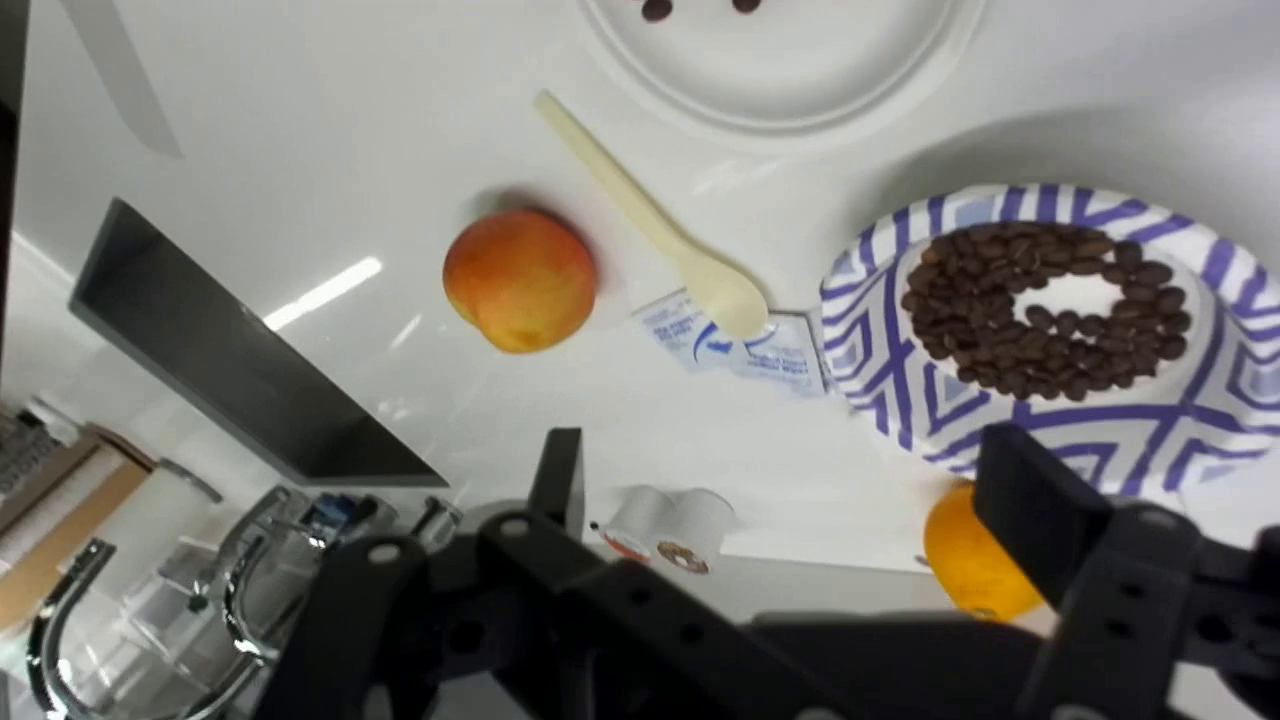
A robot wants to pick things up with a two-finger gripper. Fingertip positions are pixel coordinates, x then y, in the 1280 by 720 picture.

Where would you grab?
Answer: [[467, 210], [572, 341]]

